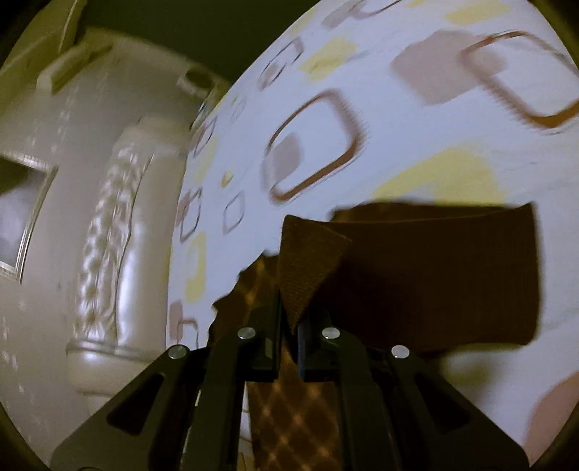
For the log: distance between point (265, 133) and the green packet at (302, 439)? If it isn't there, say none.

none

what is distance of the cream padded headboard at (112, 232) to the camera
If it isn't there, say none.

0.937 m

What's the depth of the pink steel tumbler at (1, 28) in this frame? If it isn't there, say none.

none

